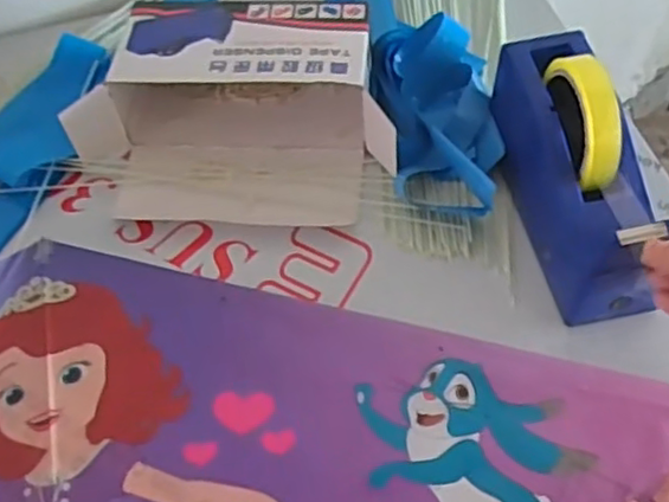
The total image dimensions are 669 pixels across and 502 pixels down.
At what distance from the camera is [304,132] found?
654 millimetres

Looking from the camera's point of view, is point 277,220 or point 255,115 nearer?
point 277,220

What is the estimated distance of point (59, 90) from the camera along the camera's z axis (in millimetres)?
690

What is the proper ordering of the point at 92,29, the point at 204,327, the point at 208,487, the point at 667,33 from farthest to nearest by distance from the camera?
the point at 667,33, the point at 92,29, the point at 204,327, the point at 208,487

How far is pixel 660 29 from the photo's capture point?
104.2cm

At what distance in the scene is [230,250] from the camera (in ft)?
1.97

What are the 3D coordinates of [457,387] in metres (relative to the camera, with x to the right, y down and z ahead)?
(0.085, 0.095, 0.514)

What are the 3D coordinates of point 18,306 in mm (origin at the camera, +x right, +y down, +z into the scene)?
(-244, 43, 578)

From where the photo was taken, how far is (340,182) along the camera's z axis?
62.3 cm

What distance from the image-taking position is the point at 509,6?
73.7cm

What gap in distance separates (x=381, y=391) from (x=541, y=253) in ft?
0.52

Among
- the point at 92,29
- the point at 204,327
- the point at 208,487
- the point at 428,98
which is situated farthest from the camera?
the point at 92,29

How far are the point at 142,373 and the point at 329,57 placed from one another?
0.936 ft

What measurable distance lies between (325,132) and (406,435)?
10.96 inches

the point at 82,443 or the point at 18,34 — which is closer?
the point at 82,443

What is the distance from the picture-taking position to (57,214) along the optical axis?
2.068 ft

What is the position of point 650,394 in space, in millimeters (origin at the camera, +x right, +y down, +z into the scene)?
(216, 98, 507)

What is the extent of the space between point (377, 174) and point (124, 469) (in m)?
0.30

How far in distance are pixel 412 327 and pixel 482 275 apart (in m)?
0.07

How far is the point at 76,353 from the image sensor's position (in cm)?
55.6

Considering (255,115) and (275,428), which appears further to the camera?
(255,115)

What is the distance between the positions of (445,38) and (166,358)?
0.34m

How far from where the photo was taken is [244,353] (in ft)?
1.79
